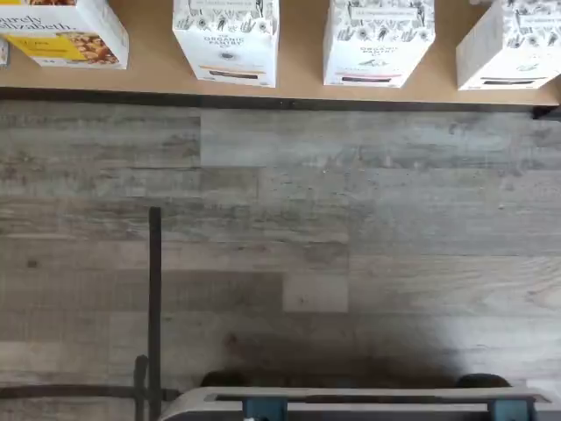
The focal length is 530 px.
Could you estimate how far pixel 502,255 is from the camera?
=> about 0.863 m
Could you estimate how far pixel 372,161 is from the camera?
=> about 0.871 m
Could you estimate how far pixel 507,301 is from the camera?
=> about 0.858 m
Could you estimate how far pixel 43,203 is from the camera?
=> about 0.866 m
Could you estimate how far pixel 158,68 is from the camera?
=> about 0.808 m
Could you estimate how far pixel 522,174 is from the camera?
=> about 0.872 m
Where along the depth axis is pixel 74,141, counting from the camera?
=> about 0.873 m
